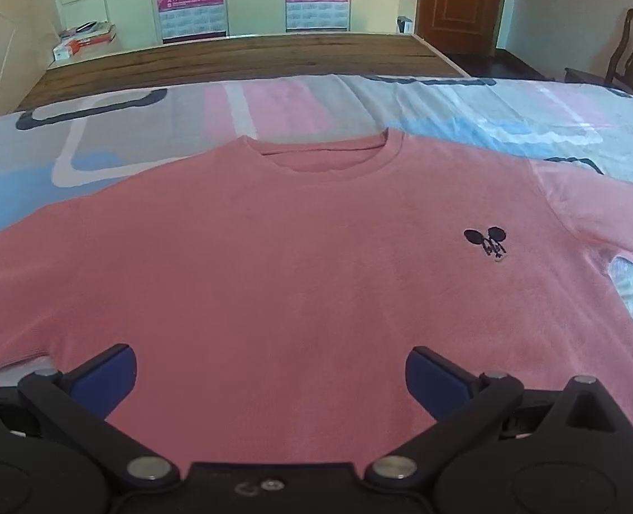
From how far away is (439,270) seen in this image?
33.8 cm

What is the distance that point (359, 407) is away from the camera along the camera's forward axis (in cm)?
25.6

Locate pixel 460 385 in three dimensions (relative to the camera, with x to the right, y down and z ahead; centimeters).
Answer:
(4.0, 3.5, 10.5)

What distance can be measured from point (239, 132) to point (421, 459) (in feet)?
1.561

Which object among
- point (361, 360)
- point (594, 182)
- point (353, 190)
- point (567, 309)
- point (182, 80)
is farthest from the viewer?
point (182, 80)

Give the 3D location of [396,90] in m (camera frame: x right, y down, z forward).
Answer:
(0.125, -0.250, 0.585)

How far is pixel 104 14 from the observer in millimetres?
1903

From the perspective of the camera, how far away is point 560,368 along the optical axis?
0.907ft

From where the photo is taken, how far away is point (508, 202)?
408 mm

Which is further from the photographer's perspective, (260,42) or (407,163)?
(260,42)

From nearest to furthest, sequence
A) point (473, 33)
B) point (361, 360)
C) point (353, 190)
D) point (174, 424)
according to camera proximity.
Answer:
point (174, 424) → point (361, 360) → point (353, 190) → point (473, 33)

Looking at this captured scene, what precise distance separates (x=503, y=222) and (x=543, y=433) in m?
0.357

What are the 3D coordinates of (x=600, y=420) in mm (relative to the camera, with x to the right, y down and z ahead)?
(66, 37, 73)

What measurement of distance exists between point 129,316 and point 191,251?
0.077 m

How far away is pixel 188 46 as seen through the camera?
1.789 meters

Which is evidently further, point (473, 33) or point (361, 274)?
point (473, 33)

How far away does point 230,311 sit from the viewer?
0.982ft

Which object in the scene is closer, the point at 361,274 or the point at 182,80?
the point at 361,274

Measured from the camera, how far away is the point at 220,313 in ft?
0.977

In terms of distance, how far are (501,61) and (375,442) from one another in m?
3.710

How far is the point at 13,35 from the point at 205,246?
180.6 cm

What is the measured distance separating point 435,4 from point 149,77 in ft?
7.933

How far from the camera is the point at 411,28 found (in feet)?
9.046
